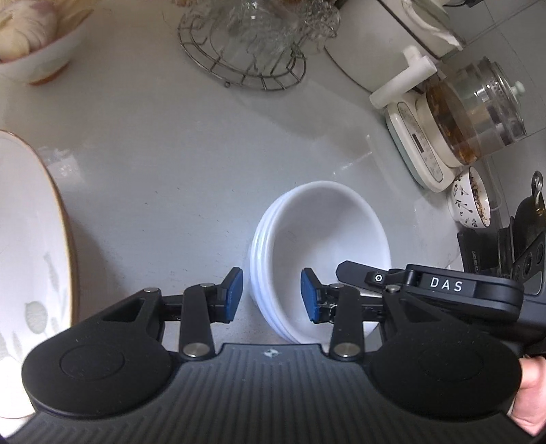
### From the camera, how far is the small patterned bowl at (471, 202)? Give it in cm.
Its depth is about 34.6 cm.

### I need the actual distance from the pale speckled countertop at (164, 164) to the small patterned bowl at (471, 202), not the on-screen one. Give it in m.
They're about 0.457 m apart.

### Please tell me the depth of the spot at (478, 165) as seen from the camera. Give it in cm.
The spot at (478, 165) sits about 60.8 cm away.

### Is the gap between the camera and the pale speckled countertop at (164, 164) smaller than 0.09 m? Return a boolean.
false

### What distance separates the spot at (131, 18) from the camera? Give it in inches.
The camera is 8.0 in from the spot at (131, 18).

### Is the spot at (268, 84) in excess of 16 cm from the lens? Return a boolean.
true

